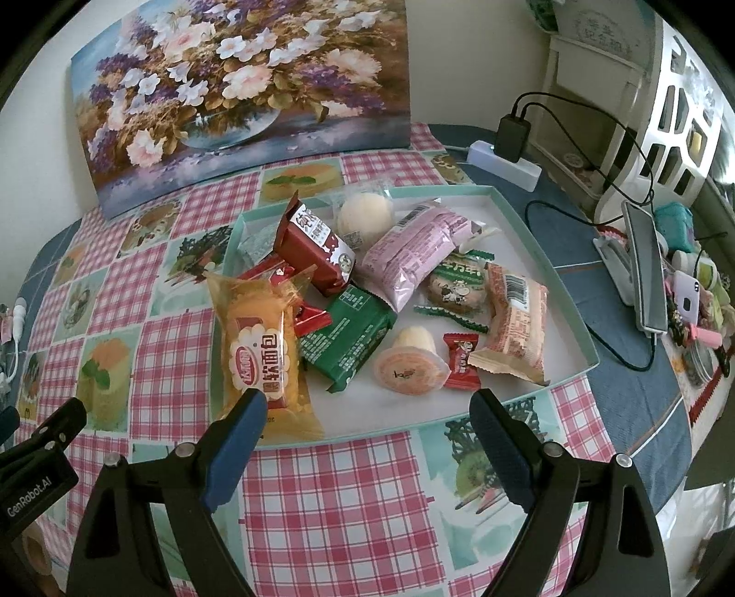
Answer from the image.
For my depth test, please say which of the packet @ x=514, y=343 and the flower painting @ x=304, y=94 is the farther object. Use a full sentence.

Measured from the camera, the farther of the packet @ x=514, y=343 and the flower painting @ x=304, y=94 is the flower painting.

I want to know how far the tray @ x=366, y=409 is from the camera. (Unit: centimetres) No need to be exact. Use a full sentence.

The camera is separated from the tray @ x=366, y=409 by 19 centimetres.

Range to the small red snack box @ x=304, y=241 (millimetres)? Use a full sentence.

The camera sees the small red snack box @ x=304, y=241 at a depth of 190 millimetres.

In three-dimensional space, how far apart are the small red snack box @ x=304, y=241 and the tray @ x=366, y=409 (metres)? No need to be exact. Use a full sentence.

The direct distance between the small red snack box @ x=304, y=241 and the tray @ x=366, y=409 works out to 0.13 metres.

